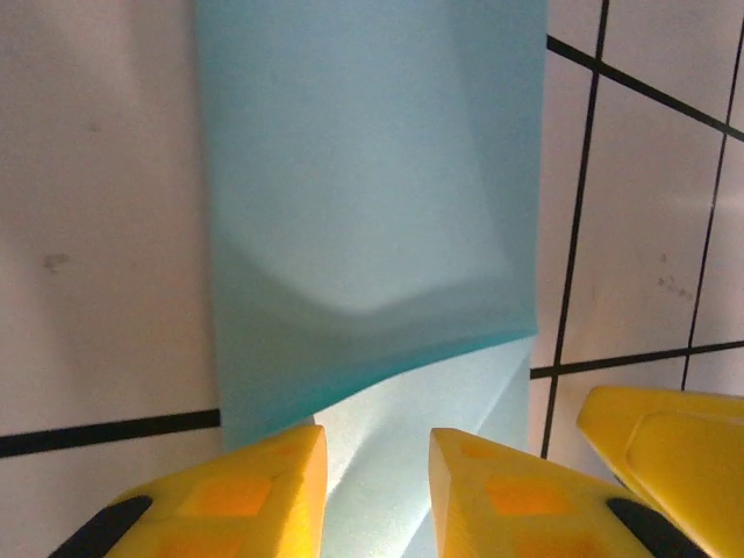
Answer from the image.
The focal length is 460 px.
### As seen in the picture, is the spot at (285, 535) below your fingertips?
Yes.

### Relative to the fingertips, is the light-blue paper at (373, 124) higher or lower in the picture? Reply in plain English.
The light-blue paper at (373, 124) is higher in the picture.

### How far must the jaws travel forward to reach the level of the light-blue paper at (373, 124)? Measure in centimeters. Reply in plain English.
The forward distance from the fingertips along the tool axis to the light-blue paper at (373, 124) is 4.1 cm.

